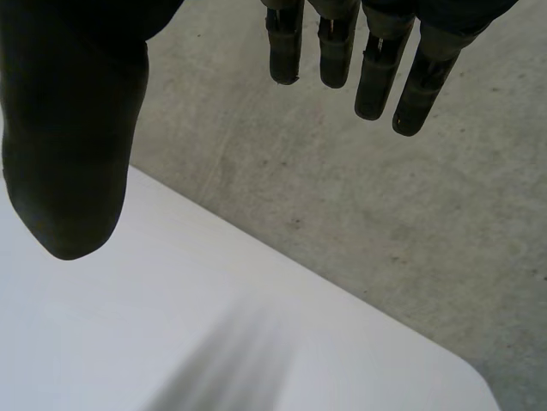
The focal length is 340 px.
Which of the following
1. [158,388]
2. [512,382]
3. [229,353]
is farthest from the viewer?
[512,382]

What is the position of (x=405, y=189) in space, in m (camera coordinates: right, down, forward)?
(0.243, -0.029, 0.622)

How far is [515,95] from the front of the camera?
0.552 m

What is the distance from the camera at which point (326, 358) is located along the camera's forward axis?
457mm

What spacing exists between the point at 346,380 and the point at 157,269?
288 millimetres

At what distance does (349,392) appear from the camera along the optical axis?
16.35 inches

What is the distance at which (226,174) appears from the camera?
2.336 feet

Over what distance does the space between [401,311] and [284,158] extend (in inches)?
14.92

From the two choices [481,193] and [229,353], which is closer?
[229,353]

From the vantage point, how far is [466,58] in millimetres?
559

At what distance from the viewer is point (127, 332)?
0.350 m

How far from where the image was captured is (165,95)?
0.717 meters

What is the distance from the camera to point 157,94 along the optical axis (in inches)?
28.39

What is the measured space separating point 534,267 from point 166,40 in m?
0.821

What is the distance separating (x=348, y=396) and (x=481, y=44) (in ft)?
1.881

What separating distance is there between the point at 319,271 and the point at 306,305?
0.144m

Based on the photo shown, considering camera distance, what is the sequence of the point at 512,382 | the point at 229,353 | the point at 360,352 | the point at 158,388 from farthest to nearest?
the point at 512,382 → the point at 360,352 → the point at 229,353 → the point at 158,388

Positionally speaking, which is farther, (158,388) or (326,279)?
(326,279)

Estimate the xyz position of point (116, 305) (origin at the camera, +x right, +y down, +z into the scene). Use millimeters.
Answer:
(-174, 111, 373)

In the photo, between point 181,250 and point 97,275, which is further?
point 181,250

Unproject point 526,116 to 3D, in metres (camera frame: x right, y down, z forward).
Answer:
(0.416, -0.146, 0.553)

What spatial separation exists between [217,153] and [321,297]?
1.167 ft

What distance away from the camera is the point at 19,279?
344mm
